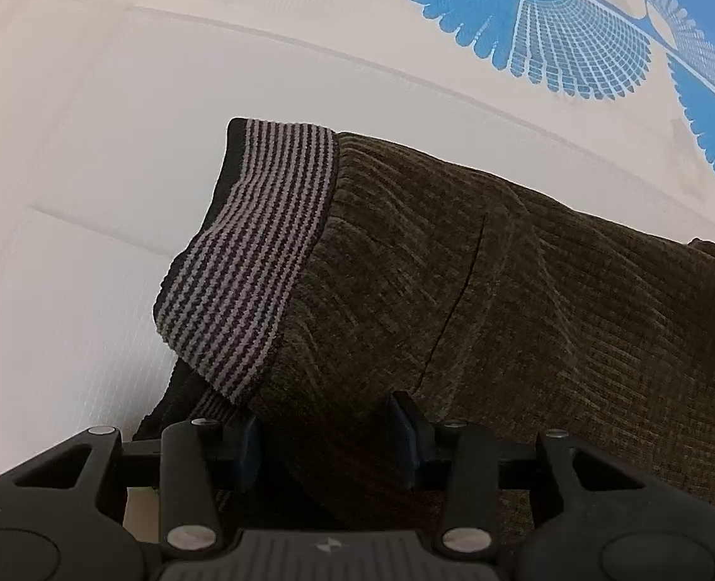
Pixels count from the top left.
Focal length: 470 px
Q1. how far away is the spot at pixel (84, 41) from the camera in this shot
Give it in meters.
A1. 0.22 meters

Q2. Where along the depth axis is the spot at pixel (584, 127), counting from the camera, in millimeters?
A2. 291 millimeters

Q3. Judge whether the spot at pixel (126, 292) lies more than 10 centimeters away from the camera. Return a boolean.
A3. true

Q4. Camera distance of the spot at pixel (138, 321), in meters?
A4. 0.20 meters

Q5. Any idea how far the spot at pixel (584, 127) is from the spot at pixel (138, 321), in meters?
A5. 0.31 meters

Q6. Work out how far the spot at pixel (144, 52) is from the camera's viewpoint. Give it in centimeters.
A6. 23 centimeters

